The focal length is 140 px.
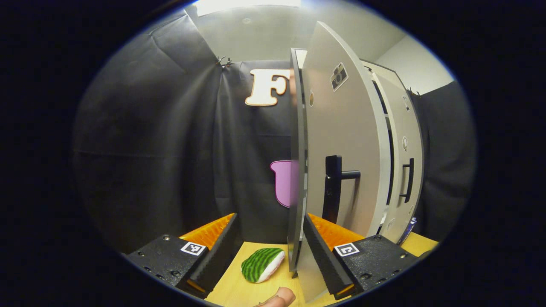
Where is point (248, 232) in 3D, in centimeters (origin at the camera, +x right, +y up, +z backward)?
(-13.7, -50.1, -65.7)

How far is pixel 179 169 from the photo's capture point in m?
0.378

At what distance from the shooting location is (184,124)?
16.15 inches

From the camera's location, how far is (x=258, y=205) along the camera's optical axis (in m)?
0.666

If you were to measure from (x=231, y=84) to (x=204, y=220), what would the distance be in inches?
33.02

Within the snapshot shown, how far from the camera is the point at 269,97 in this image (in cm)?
67.7

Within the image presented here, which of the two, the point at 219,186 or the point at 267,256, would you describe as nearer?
the point at 267,256

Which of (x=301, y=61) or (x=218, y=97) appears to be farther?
(x=218, y=97)

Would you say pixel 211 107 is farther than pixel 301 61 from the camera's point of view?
Yes

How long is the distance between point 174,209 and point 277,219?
0.533m

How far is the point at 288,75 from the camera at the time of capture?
2.217ft

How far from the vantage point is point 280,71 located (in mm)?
681

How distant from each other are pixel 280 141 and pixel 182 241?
0.639m

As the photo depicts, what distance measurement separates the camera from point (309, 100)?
30.7 cm

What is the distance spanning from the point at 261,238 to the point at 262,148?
59.6 cm

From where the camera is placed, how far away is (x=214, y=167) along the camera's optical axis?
2.023 ft

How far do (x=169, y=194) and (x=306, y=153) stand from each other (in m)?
0.419

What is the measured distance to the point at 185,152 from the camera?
41.8 cm

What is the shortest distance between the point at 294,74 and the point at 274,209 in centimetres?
69.1

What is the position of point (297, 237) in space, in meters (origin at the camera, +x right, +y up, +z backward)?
(0.068, -0.258, -0.307)

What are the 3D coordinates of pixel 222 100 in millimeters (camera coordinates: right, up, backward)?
(-281, 350, -681)
